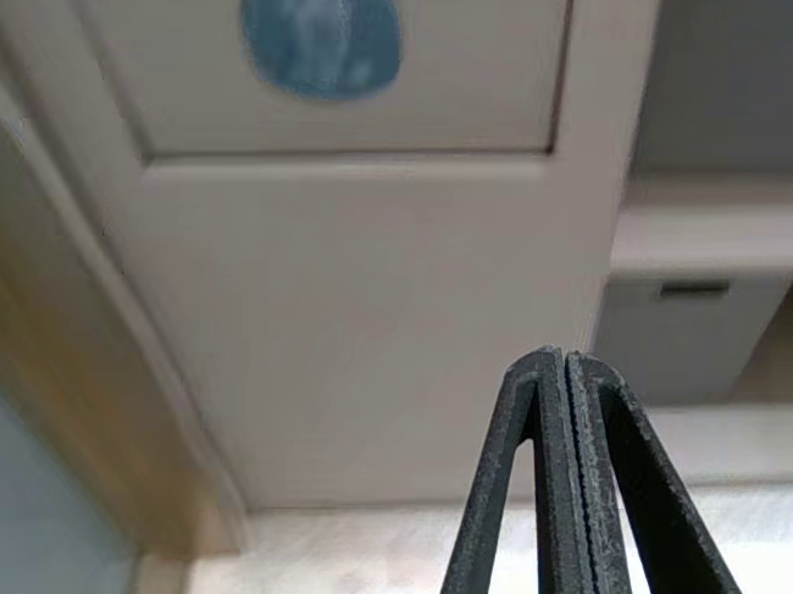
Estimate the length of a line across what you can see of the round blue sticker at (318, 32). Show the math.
Physical size ≈ 9.9 cm
Opposite edges: (243, 32), (399, 32)
Size in the image = 399 - 243 = 156 px
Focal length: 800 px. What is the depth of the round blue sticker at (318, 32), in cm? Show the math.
Depth = focal length · physical size / size in the image = 800 · 9.9 / 156 = 50.8 cm
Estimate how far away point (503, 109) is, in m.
0.563
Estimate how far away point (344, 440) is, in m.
0.922
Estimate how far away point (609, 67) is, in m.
0.526
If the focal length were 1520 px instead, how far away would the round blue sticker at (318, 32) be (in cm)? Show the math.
Depth = focal length · physical size / size in the image = 1520 · 9.9 / 156 = 96.5 cm
